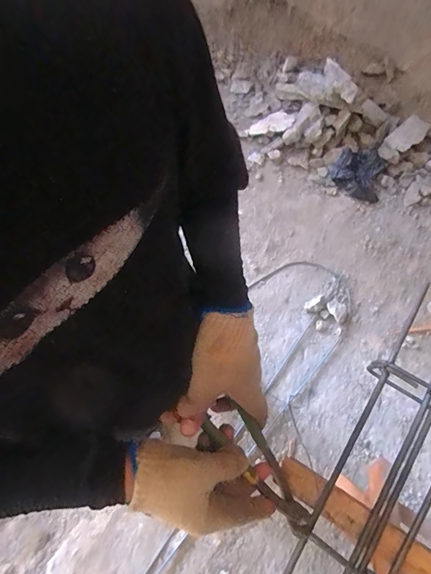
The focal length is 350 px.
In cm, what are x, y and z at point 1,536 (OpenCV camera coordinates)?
(-83.0, 96.8, 135.8)

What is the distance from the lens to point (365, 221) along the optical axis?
5.578 feet

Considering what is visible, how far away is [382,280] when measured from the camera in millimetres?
1595

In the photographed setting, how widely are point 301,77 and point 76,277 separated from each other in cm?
192.8

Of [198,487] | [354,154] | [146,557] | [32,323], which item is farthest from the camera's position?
[354,154]

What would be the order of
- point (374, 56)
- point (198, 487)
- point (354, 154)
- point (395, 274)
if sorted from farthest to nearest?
point (374, 56), point (354, 154), point (395, 274), point (198, 487)

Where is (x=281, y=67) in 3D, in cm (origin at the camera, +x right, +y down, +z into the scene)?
(37.6, -124.9, 199.0)

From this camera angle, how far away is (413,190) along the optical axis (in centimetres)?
172.3

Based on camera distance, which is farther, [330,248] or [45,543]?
[330,248]

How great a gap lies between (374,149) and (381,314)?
86.9 cm

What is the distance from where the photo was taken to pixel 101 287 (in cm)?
25.8

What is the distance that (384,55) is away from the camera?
2.02 m

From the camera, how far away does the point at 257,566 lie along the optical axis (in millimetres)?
1227

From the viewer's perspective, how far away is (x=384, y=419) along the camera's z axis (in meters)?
1.39

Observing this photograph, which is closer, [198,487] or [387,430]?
[198,487]

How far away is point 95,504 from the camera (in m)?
0.34

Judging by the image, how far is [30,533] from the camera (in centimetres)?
132.5

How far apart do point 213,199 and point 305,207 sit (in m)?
1.44

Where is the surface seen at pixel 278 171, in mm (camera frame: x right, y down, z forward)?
(322, -593, 1802)

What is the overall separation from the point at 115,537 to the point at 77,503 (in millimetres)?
1222

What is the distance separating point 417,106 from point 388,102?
0.34 m

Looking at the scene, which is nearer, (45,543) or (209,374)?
(209,374)

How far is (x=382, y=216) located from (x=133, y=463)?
1.76 m
